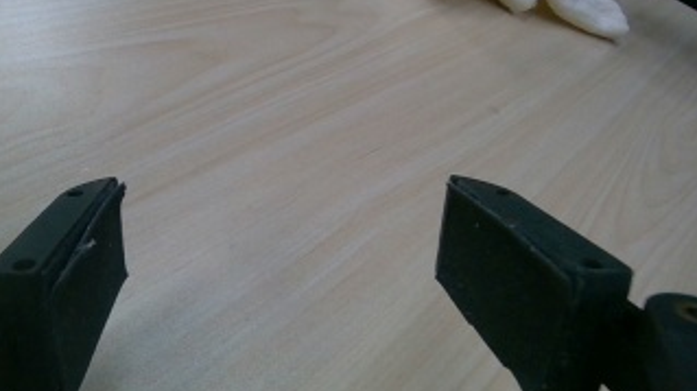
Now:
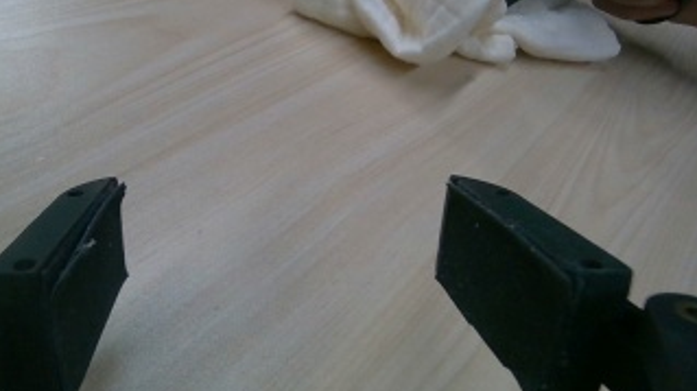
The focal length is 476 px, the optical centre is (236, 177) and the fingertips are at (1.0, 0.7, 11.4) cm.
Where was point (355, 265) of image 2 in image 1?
[378, 285]
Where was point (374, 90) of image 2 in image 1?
[404, 117]
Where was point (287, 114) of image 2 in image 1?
[318, 137]
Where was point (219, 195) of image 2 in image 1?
[251, 211]
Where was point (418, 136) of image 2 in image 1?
[443, 163]
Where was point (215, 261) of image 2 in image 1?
[245, 274]
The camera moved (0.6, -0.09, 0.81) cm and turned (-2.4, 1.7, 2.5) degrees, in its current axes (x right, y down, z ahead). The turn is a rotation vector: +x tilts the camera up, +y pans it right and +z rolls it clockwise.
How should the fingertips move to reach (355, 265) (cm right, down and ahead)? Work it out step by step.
Same point in image 1: (378, 285)
Lens distortion: small
Without the rotation = (378, 285) rotated by (2.4, -1.7, -2.5) degrees = (366, 258)
Disparity in x = 366 − 355 = 11 px
Pixels from centre = 366 − 236 = 130 px
Depth = (focal length × move right − pixels from centre × move ahead) / disparity = (476 × 0.6 − 130 × 0.81) / 11 = (285.6 − 105.3) / 11 = 180.3 / 11 = 16.4 cm
Right of the camera = (x − centre x) × depth / focal length = (355 − 236) × 16.4 / 476 = 4.1 cm
Down from the camera = (y − centre y) × depth / focal length = (265 − 177) × 16.4 / 476 = 3.0 cm
Offset = (right, down, depth) − fingertips = (4.1, 3.0, 16.4) − (1.0, 0.7, 11.4) = (3.1, 2.3, 5.0) cm
Between the fingers? no
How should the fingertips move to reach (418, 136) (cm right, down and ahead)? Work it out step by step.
Same point in image 1: (443, 163)
Lens distortion: small
Without the rotation = (443, 163) rotated by (2.4, -1.7, -2.5) degrees = (426, 135)
Disparity in x = 426 − 418 = 8 px, too small to triangulate
Depth ≈ 20.4 cm
Right of the camera = (x − centre x) × depth / focal length = (418 − 236) × 20.4 / 476 = 7.8 cm
Down from the camera = (y − centre y) × depth / focal length = (136 − 177) × 20.4 / 476 = -1.8 cm
Offset = (right, down, depth) − fingertips = (7.8, -1.8, 20.4) − (1.0, 0.7, 11.4) = (6.8, -2.5, 9.0) cm
Between the fingers? no
